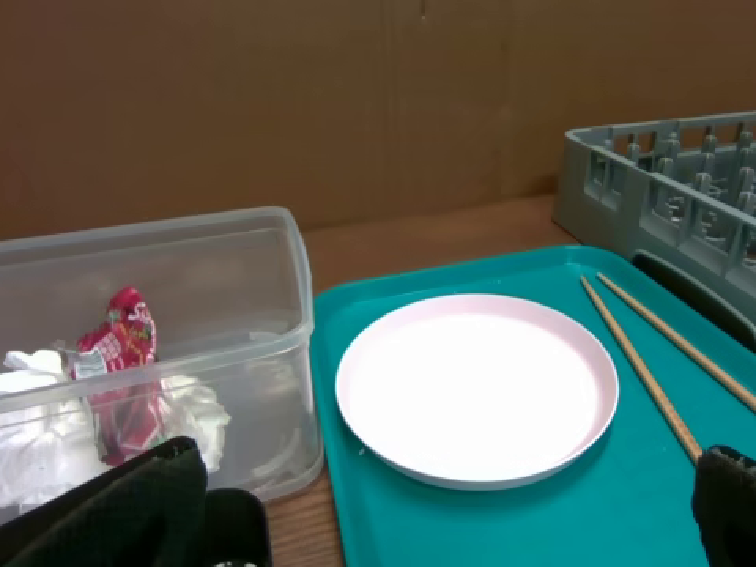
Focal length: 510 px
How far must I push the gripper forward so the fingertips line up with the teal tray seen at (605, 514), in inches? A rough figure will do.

5 inches

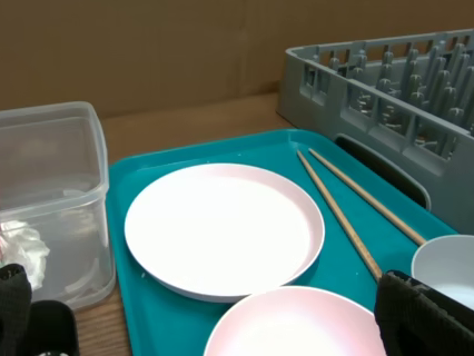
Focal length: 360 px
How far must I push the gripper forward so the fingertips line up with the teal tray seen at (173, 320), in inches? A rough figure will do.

5 inches

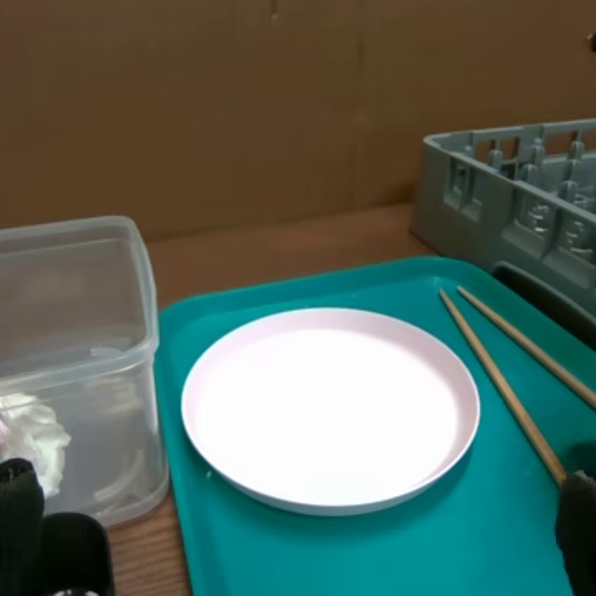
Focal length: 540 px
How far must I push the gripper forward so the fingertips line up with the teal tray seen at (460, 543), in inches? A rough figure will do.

5 inches

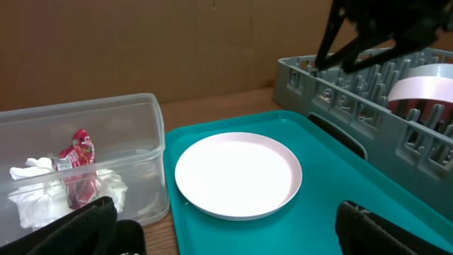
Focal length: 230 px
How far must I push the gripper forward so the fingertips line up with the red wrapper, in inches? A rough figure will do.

8 inches

